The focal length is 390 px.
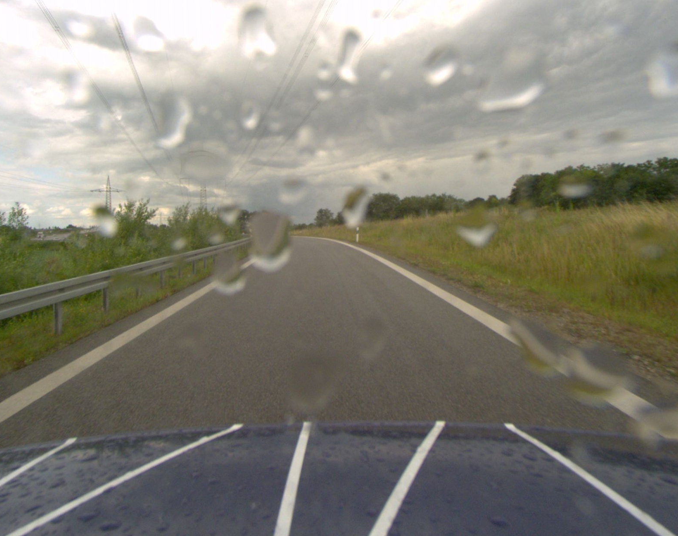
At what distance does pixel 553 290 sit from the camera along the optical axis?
10.5 metres

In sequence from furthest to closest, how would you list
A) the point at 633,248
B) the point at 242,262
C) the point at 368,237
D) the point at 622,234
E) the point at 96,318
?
the point at 368,237
the point at 242,262
the point at 622,234
the point at 633,248
the point at 96,318

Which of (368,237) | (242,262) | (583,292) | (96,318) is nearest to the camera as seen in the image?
(96,318)

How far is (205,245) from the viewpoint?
21.4m

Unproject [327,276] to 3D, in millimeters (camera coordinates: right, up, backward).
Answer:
(-416, -231, -11862)

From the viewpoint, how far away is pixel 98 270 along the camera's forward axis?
11.1m

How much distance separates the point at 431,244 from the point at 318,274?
38.8 ft

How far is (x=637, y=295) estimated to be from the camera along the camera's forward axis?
9064mm

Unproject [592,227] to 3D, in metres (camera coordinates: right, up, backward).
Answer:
(7.95, 1.35, -13.11)

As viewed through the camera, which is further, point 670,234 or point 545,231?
point 545,231

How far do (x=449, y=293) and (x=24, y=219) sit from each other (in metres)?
12.1

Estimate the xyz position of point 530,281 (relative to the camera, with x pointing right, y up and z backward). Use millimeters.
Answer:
(5362, -336, -11755)

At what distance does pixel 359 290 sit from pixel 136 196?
13093 mm

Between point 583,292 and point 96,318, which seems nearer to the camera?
point 96,318

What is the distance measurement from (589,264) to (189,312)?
1025 cm

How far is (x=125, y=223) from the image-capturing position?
15.3 m

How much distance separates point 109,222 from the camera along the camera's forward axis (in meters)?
16.8

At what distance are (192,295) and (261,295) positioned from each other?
5.74ft

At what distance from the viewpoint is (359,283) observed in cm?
1047

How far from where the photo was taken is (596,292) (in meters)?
9.92

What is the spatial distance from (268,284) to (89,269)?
473 cm

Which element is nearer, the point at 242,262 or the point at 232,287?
the point at 232,287

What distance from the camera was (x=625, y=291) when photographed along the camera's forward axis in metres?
9.43
